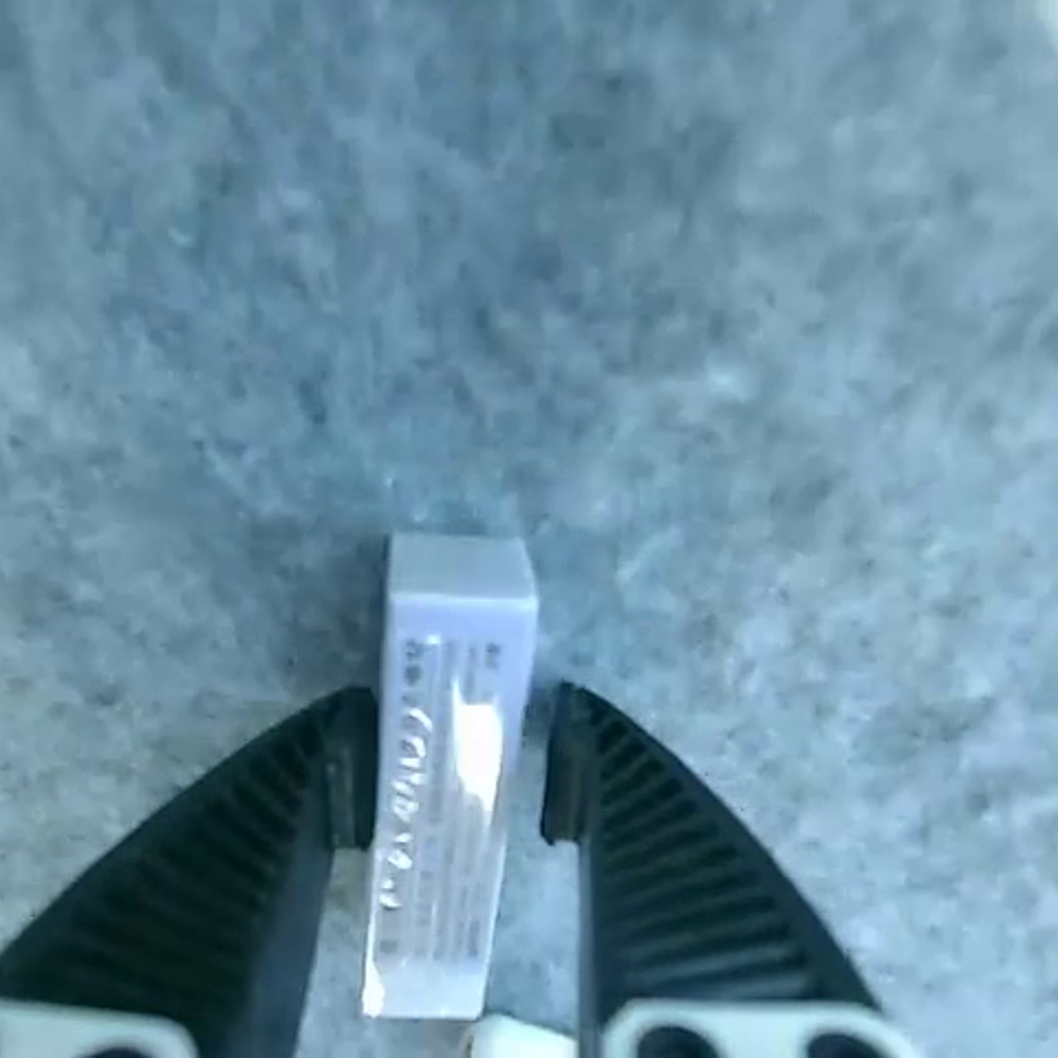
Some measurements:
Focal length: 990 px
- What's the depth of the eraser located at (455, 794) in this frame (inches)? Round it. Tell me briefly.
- The eraser located at (455, 794) lies at roughly 4in from the camera.
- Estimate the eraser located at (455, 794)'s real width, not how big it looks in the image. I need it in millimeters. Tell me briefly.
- A gripper closing on the eraser located at (455, 794) needs an opening of about 13mm.
